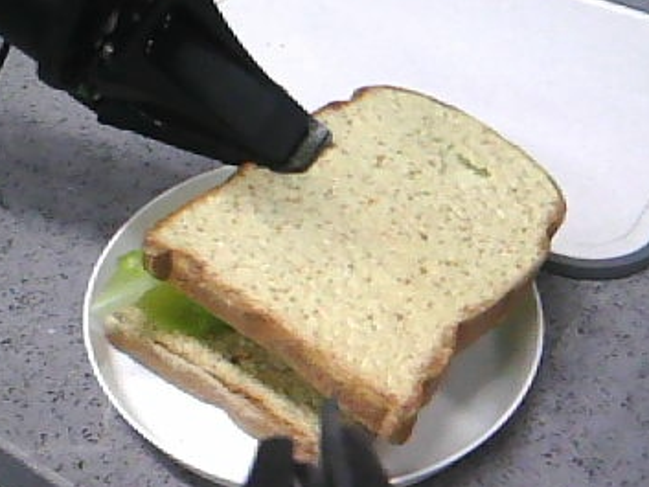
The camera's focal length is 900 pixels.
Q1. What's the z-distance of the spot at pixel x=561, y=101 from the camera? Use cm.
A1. The camera sees the spot at pixel x=561, y=101 at a depth of 50.4 centimeters.

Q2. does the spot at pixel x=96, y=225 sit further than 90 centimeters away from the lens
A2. no

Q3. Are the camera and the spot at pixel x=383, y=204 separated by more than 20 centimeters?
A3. yes

